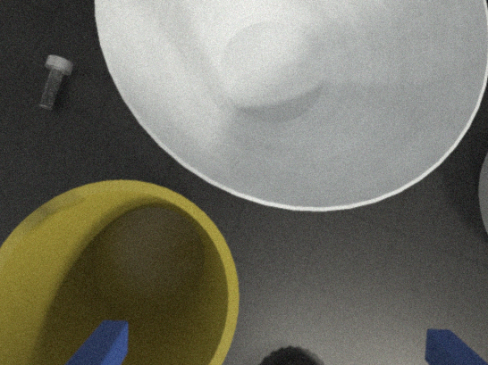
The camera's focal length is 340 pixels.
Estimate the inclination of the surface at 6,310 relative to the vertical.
1 deg
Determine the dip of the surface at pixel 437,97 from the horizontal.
59 deg
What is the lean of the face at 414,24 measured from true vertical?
34 deg
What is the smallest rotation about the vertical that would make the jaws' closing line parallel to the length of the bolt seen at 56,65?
80 deg
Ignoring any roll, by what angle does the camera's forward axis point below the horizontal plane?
81 deg
